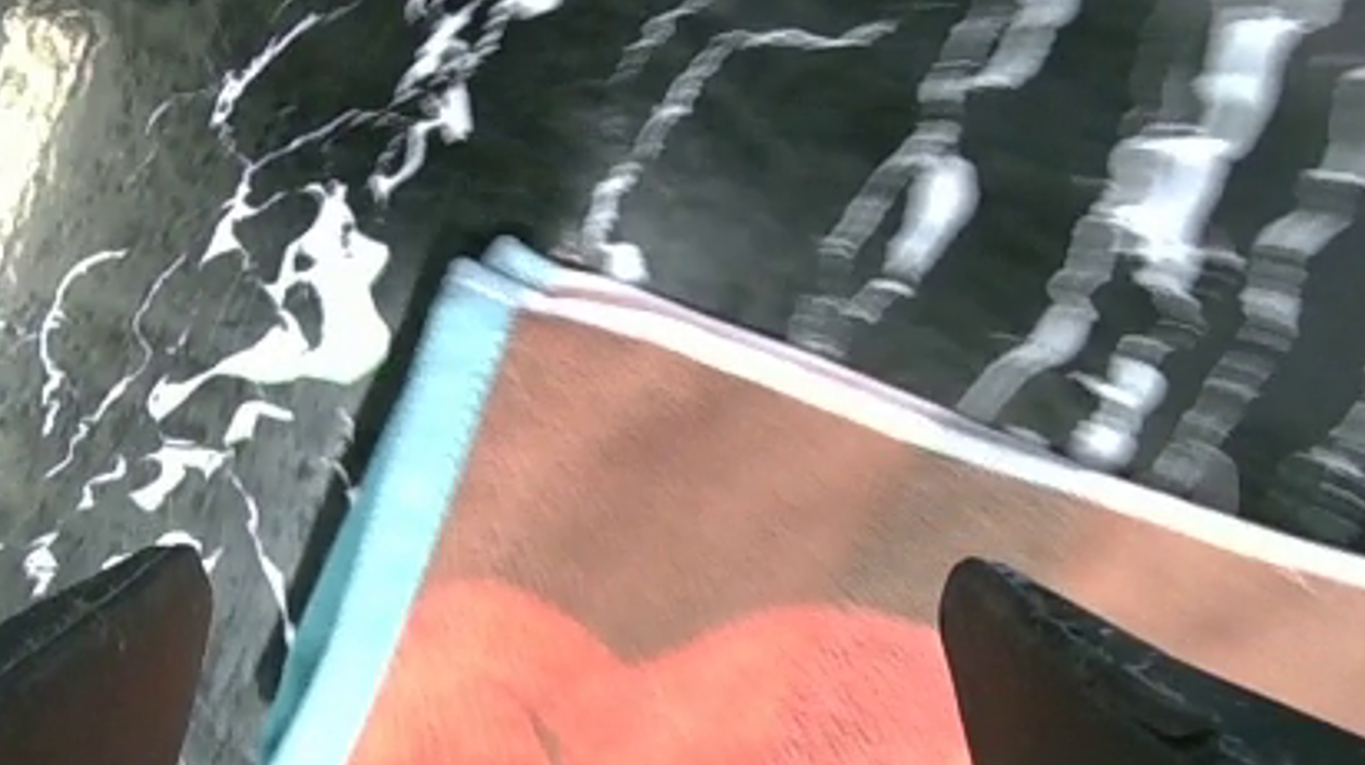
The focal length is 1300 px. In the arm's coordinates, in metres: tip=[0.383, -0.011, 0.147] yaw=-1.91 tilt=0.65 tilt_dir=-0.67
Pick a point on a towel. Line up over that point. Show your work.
Towel: at (621, 627)
Spot straight below the gripper: (439, 360)
Offset right in the image ≈ 0.040 m
Offset up in the image ≈ -0.063 m
Image right, in the arm's axes = (cos(yaw), sin(yaw)) = (cos(-1.91), sin(-1.91)) = (-0.333, -0.943)
Image up, in the arm's axes = (-sin(yaw), cos(yaw)) = (0.943, -0.333)
Move = offset right × image right + offset up × image up = 0.040 × (-0.333, -0.943) + (-0.063) × (0.943, -0.333) = (-0.073, -0.017) m
Target = tip + move = (0.383, -0.011) + (-0.073, -0.017) = (0.310, -0.028) m
Distance to move = √((-0.073)² + (-0.017)²) = 0.075 m
Lined up already (within 0.02 m)? 0.075 ≥ 0.02, so no
